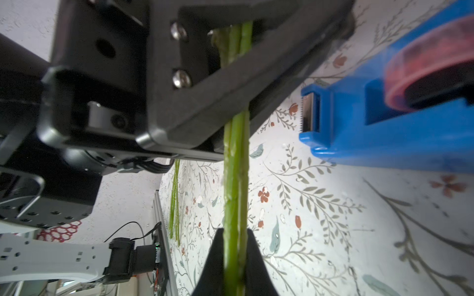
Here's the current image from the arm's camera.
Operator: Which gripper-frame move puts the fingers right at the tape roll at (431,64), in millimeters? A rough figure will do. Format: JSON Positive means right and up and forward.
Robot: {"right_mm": 67, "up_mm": 85, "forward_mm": 1}
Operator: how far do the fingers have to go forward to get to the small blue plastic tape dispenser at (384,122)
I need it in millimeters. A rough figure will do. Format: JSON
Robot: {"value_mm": 14}
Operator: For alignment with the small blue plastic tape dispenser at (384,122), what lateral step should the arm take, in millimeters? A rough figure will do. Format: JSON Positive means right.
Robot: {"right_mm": 71}
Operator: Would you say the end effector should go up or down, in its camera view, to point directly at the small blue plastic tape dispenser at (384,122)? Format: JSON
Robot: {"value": "up"}
